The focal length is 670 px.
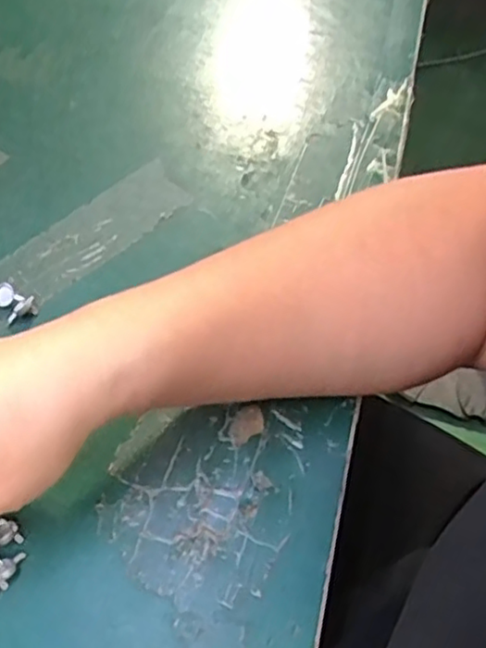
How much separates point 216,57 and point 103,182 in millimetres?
137

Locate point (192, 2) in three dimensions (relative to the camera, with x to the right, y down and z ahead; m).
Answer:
(-0.039, -0.237, 0.506)

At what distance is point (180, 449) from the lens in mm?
305

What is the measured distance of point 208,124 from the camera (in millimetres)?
433

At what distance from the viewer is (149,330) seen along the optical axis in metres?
0.24

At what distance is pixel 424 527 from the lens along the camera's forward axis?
1.621ft

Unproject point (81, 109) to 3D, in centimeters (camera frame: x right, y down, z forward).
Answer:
(-10.6, -14.0, 43.9)

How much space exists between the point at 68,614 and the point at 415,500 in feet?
1.02

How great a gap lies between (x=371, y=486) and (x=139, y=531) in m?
0.26

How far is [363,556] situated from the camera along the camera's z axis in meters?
0.47

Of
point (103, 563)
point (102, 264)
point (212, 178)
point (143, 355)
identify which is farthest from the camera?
point (212, 178)

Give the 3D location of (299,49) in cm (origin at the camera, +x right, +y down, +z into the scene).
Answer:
(3.7, -18.6, 46.9)

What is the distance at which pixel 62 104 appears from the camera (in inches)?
17.43

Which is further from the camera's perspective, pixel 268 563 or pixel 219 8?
pixel 219 8

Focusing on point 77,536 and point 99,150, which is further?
point 99,150

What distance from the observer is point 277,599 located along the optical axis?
0.877ft

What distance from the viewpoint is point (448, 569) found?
0.821 feet

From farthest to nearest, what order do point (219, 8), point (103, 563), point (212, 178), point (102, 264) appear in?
point (219, 8) → point (212, 178) → point (102, 264) → point (103, 563)

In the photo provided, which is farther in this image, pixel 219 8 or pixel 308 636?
pixel 219 8

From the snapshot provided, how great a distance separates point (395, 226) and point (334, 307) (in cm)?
4.5

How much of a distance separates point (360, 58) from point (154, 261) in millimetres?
221

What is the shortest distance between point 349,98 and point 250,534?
29.8cm

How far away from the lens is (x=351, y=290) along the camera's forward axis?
10.91 inches
